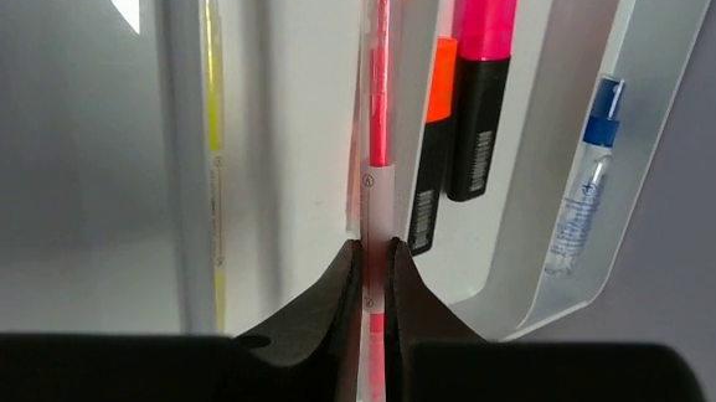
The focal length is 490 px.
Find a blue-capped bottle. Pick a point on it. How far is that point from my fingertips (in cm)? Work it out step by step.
Where the fingertips would meet: pixel (376, 251), depth ~ 14.9 cm
Blue-capped bottle: pixel (583, 195), depth ~ 29.9 cm
Forward = object depth - fingertip depth = 29.9 - 14.9 = 15.0 cm
Right of the fingertips ~ 12.1 cm
Down from the fingertips ~ -1.8 cm
Total distance = sqrt(forward**2 + right**2 + down**2) = sqrt(15.0**2 + 12.1**2 + (-1.8)**2) = 19.4 cm
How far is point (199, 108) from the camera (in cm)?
15.6
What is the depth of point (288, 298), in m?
0.220
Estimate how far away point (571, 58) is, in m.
0.241
